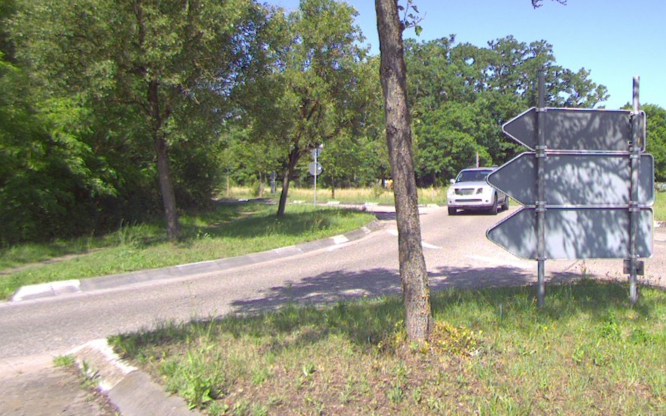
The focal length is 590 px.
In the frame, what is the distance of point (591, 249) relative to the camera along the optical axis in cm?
558

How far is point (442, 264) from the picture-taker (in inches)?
378

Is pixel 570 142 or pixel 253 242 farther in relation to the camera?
pixel 253 242

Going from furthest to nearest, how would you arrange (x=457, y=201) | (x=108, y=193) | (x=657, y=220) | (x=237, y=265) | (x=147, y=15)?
(x=457, y=201), (x=108, y=193), (x=657, y=220), (x=147, y=15), (x=237, y=265)

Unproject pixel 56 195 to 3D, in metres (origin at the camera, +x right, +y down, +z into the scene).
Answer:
(-7.47, -0.38, 17.29)

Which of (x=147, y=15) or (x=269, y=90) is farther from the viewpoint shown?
(x=269, y=90)

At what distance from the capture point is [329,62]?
18.5 meters

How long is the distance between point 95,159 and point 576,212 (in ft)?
48.1

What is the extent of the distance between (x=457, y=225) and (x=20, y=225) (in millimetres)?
10808

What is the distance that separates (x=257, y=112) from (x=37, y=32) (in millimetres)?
4608

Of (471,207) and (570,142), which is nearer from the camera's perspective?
(570,142)

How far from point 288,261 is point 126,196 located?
11.7 meters

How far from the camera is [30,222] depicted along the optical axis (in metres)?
15.5

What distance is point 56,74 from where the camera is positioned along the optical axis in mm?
10932

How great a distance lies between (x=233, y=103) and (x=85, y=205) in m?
6.85

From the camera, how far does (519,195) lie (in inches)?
219

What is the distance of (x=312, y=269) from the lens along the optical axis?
9.43 meters

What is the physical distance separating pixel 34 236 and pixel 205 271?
24.6 ft

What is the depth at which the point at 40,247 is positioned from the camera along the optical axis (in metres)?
13.5

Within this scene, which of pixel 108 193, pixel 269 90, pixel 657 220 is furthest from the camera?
pixel 108 193

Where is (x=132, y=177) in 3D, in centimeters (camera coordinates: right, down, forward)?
(-570, -89, 1788)

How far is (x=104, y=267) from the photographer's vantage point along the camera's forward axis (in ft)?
31.6

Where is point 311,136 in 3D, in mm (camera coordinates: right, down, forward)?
(-631, -2218, 19051)
